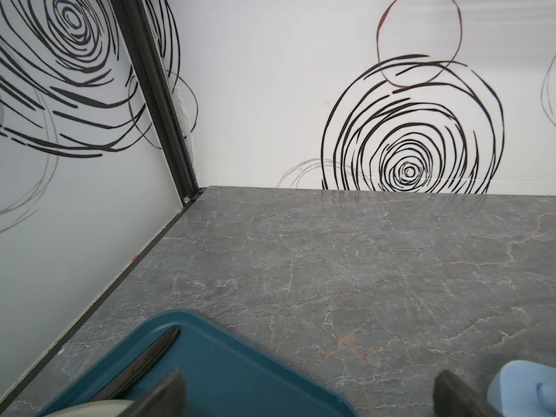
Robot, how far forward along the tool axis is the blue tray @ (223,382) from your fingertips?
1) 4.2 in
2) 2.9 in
2

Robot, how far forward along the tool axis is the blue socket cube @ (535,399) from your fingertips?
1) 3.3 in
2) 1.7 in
2

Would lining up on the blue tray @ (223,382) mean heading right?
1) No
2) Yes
1

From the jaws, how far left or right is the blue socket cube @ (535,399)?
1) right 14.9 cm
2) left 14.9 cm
1

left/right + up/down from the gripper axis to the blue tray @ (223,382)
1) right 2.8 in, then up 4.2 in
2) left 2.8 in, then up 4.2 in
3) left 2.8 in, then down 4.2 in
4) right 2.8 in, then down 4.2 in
3

